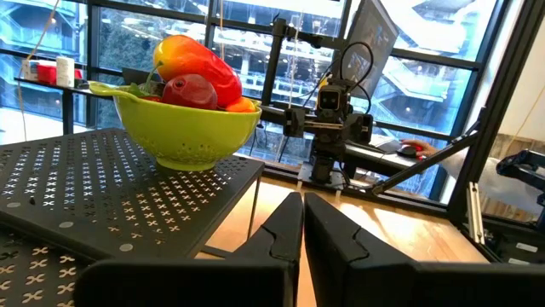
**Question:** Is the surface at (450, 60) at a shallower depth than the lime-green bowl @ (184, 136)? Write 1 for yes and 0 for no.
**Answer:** 0

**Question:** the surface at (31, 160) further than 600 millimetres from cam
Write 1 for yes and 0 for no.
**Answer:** 0

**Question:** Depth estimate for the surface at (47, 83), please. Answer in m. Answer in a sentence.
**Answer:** The distance between the lens and the surface at (47, 83) is 2.281 metres.

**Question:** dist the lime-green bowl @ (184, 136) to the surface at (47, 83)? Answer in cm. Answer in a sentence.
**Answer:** A straight line from the lime-green bowl @ (184, 136) to the surface at (47, 83) would be 280.4 centimetres long.

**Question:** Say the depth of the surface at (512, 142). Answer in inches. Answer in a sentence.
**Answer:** From where the picture was taken, the surface at (512, 142) is about 107.7 inches away.

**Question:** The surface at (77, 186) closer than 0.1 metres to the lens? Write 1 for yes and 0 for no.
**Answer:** 0

